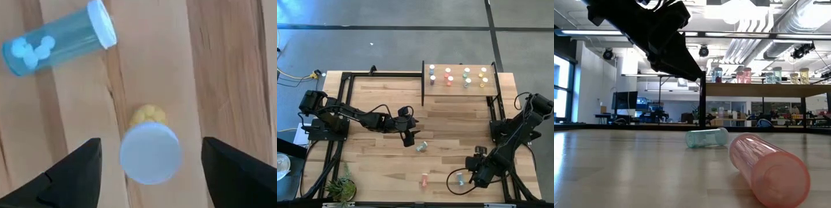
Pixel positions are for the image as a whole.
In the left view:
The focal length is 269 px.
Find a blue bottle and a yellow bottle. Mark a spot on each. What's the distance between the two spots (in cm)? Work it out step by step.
Blue bottle: pixel (59, 37), depth ≈ 15.7 cm
Yellow bottle: pixel (149, 158), depth ≈ 11.2 cm
Offset in the image plane ≈ 7.9 cm
Depth offset = 15.7 - 11.2 = 4.5 cm
Distance = sqrt(offset in the image plane^2 + depth offset^2) = sqrt(7.9^2 + 4.5^2) = 9.1 cm
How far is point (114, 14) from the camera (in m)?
0.16
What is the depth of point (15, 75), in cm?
17.3
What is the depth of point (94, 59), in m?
0.17
